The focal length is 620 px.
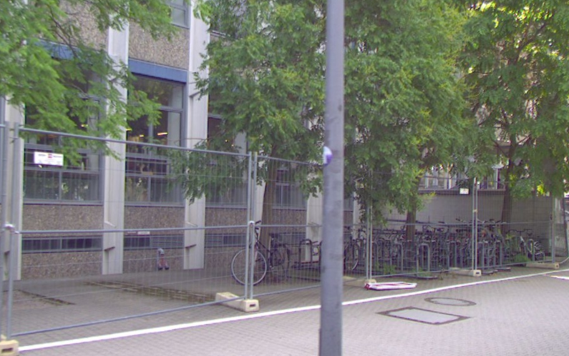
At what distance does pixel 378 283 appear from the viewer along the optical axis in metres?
10.7

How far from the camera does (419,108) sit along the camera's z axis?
9751 mm

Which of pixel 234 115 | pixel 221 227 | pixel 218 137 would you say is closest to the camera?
pixel 234 115

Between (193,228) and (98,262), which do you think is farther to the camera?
(98,262)

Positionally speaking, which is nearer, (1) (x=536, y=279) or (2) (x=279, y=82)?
(2) (x=279, y=82)

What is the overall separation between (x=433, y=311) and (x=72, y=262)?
9520 mm

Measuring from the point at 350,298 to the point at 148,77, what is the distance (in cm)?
971

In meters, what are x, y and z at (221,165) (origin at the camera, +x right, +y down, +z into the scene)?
(-1.18, -0.21, 11.36)

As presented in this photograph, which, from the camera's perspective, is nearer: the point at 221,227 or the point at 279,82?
the point at 279,82

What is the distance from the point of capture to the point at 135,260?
16201mm

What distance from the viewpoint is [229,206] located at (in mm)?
18833

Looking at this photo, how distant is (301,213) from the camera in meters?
21.3

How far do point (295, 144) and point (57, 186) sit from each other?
816 centimetres

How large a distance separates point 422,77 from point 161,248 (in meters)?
8.84

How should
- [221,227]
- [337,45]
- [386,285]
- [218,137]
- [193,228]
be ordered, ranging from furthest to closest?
[221,227] > [218,137] > [386,285] > [193,228] > [337,45]

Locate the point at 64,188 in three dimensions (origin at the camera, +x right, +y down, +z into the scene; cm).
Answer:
(-550, 25, 1499)

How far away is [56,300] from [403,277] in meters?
6.83

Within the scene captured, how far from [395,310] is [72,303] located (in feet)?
14.4

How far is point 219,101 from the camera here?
11232 millimetres

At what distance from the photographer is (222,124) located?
11220mm

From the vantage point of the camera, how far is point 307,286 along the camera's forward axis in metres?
10.6

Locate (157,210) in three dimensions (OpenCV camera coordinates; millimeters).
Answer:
(-3508, 859, 16793)

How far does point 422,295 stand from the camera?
10.1 metres
